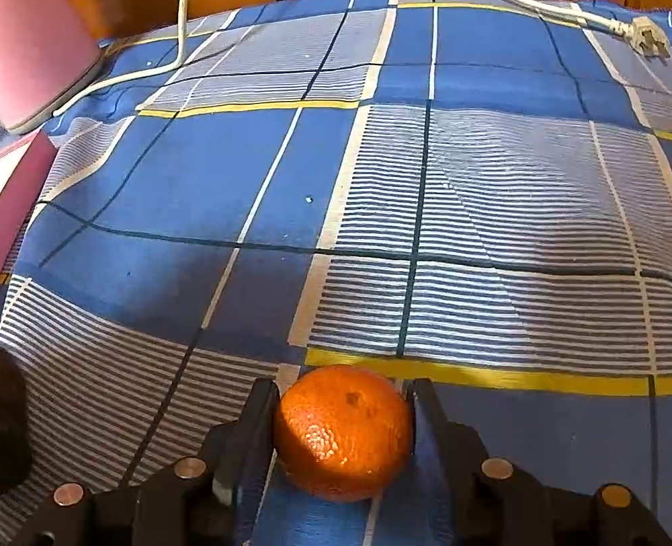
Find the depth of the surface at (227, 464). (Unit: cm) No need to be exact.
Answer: Close to 8 centimeters.
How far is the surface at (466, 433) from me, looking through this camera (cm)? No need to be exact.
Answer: Maybe 9 centimeters.
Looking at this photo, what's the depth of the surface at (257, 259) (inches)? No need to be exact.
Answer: Estimated at 7 inches.
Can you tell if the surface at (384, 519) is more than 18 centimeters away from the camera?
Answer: no
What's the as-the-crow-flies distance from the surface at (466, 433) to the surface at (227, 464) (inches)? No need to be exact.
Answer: That's roughly 2 inches.
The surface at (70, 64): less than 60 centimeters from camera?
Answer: yes
